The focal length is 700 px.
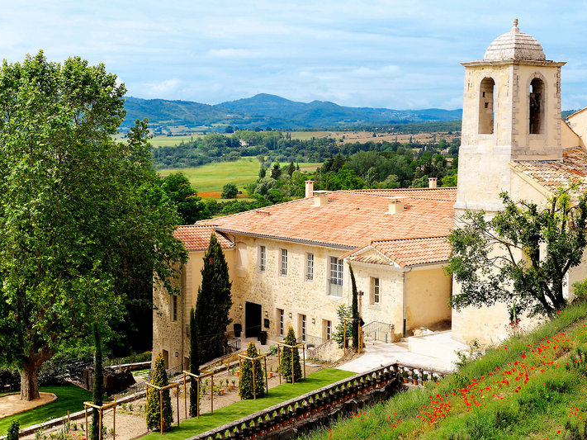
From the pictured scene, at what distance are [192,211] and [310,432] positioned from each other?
4254 centimetres

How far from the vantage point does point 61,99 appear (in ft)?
97.9

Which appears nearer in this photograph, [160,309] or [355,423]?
[355,423]

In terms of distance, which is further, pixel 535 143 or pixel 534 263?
pixel 535 143

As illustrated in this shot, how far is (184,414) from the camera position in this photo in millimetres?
21760

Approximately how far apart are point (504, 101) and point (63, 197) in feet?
54.4

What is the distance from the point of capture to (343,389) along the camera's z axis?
68.5 ft

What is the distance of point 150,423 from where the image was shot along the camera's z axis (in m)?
20.1

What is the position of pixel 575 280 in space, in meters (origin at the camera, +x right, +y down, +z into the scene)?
(8.75, 1.87, 21.52)

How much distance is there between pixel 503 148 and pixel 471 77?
2.70 m

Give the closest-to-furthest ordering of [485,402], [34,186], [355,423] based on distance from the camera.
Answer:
[485,402] < [355,423] < [34,186]

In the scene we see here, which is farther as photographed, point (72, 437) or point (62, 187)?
point (62, 187)

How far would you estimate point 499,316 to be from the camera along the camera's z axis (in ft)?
79.0

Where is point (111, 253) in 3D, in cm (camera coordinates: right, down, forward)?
(-773, 144, 2977)

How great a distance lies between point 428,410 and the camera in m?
15.4

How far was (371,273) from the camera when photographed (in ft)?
93.5

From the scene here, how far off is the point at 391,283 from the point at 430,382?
8.81m

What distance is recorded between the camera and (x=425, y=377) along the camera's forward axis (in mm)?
21749

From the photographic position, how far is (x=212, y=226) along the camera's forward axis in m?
37.6

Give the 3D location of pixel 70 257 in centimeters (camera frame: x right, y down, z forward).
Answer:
(-852, 145, 2687)

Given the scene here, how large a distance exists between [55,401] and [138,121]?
43.7ft

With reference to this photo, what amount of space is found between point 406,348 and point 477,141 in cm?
816

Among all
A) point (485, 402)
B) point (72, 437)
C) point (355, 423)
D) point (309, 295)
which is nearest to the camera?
point (485, 402)
